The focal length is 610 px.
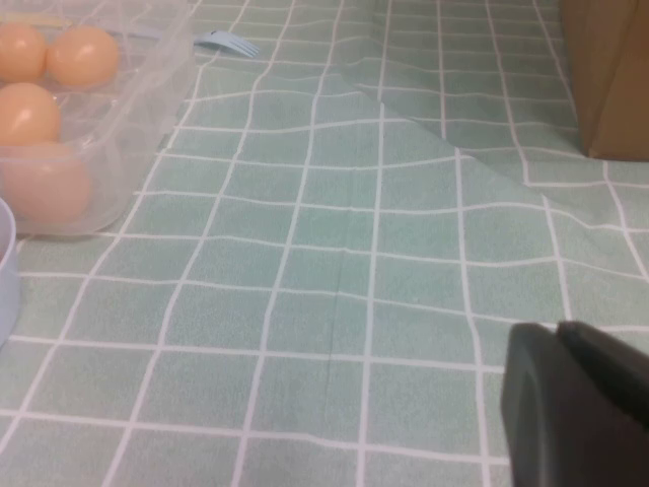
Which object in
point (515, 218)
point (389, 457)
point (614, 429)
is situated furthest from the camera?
point (515, 218)

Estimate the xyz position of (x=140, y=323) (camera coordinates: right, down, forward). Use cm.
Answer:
(-8.3, 3.4, 28.9)

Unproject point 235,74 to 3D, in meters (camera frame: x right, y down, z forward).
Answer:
(-0.062, -0.135, 0.472)

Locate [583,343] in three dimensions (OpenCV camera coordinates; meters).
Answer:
(0.044, 0.015, 0.102)

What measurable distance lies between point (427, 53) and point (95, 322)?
0.354m

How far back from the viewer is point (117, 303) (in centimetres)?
29.8

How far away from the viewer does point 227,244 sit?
0.330 metres

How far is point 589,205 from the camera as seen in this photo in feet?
1.164

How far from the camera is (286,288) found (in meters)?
0.303

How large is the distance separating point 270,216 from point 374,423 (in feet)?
0.467

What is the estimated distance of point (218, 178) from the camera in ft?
1.232

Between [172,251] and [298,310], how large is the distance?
81 mm

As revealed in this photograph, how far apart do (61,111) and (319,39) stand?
224 mm

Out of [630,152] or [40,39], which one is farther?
[40,39]

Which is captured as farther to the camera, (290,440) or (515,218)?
(515,218)

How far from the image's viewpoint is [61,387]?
26.3cm

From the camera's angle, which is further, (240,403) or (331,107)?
(331,107)

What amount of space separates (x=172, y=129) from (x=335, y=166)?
11.8cm

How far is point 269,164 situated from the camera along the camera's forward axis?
0.385m

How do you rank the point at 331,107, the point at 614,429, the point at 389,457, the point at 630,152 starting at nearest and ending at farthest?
the point at 614,429
the point at 389,457
the point at 630,152
the point at 331,107

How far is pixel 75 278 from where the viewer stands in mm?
311

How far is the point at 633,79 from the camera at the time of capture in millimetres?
349

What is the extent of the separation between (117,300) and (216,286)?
48 millimetres
